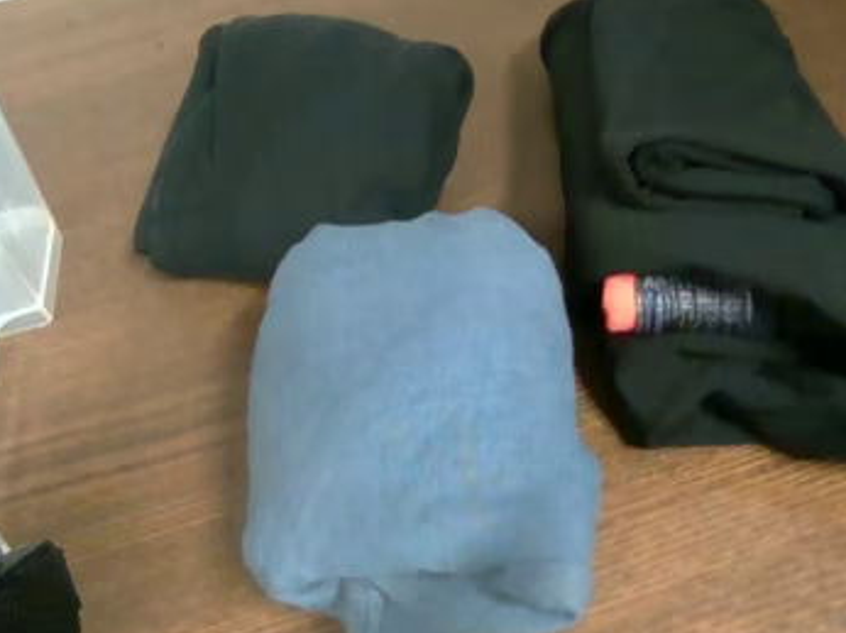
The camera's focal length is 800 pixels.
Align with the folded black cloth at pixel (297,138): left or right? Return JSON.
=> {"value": "left"}
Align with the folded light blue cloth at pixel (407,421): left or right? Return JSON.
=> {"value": "left"}
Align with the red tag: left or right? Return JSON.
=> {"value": "right"}
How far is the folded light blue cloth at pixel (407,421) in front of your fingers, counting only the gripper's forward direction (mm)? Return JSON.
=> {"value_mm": 91}
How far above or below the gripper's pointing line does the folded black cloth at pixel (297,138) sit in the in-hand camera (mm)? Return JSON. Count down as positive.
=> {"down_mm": -1}
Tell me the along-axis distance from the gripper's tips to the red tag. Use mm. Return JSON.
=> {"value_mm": 151}
